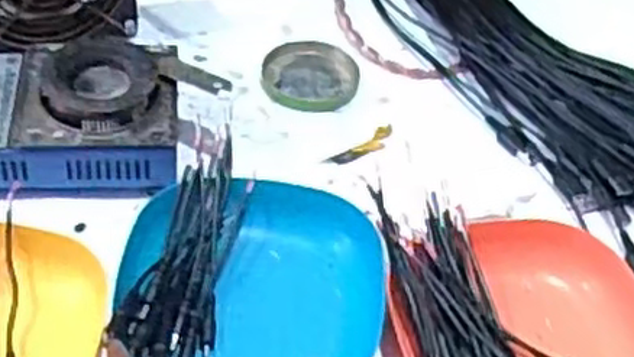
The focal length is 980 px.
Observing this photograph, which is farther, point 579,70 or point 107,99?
point 579,70

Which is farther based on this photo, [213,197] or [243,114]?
[243,114]

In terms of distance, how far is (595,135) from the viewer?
0.64 metres

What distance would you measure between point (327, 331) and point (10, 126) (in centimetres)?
21.7

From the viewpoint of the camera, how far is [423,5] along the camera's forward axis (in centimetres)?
73.4

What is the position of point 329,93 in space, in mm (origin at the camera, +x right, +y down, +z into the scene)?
(8, -59, 668)

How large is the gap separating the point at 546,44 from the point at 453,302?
0.850 feet

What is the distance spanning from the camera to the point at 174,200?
55.1cm

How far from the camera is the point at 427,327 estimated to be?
504 mm

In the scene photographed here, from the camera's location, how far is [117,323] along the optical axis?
475 millimetres

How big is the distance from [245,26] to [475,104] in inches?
7.07

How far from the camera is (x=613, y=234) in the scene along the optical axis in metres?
0.59

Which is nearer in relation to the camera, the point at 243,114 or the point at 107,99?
the point at 107,99

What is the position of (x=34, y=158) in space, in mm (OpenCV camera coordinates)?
(-161, -12, 552)

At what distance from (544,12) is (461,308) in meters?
0.70

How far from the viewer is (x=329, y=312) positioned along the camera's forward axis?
0.53 meters

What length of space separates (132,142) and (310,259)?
0.410 feet

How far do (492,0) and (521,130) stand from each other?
136mm

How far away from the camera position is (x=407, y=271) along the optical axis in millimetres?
522

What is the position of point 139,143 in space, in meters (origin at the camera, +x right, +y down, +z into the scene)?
(-0.104, -0.021, 0.569)

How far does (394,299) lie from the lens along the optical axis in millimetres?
510
